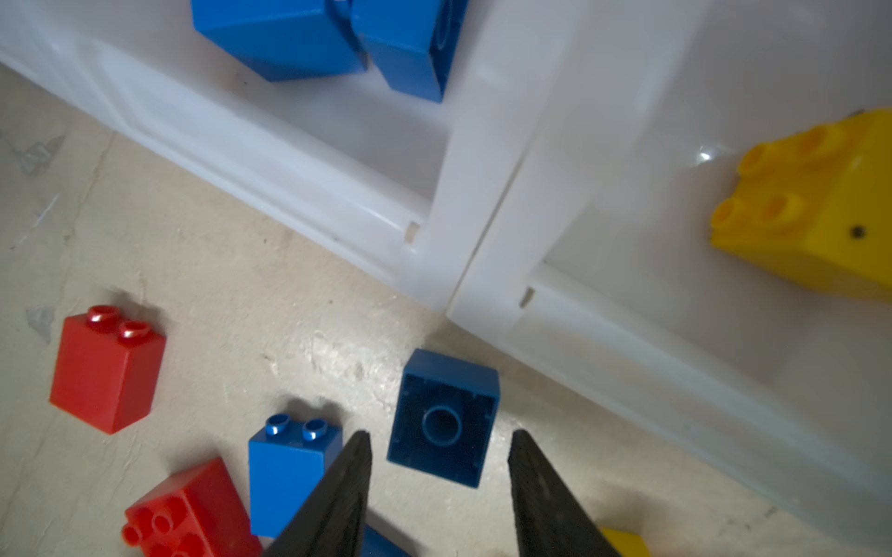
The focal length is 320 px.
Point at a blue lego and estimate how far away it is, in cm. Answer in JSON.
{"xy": [447, 404], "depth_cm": 10.3}
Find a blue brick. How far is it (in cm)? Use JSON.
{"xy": [289, 461], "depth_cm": 12.0}
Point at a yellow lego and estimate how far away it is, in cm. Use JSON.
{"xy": [803, 221], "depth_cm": 7.3}
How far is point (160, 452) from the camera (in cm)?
14.8
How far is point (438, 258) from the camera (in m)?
0.068
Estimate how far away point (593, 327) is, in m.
0.070
